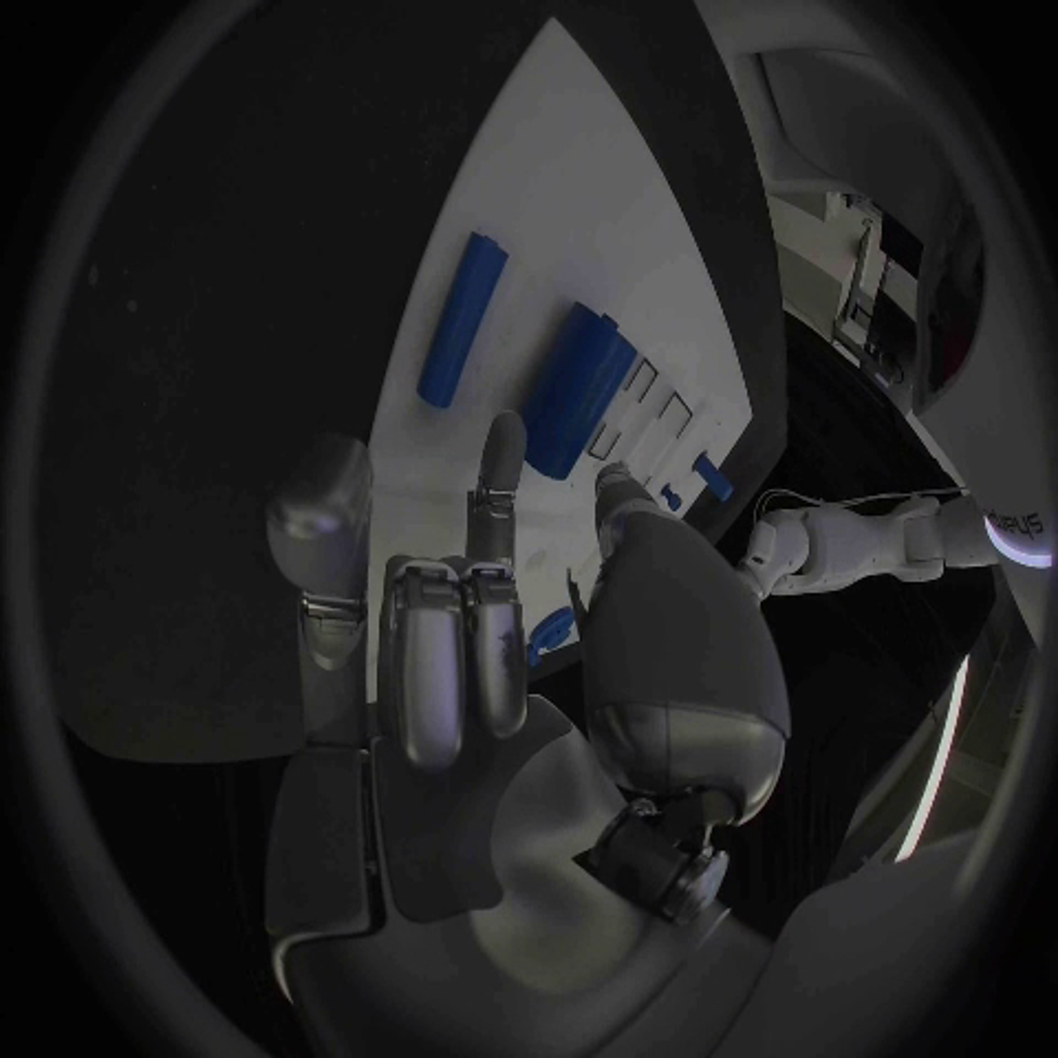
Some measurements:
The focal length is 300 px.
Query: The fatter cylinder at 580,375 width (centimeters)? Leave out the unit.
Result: 3.1
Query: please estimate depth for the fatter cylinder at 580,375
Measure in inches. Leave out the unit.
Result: 4.5
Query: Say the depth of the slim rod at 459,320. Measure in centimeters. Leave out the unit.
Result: 8.9
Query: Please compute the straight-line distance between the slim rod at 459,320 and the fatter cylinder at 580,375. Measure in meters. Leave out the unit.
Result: 0.051
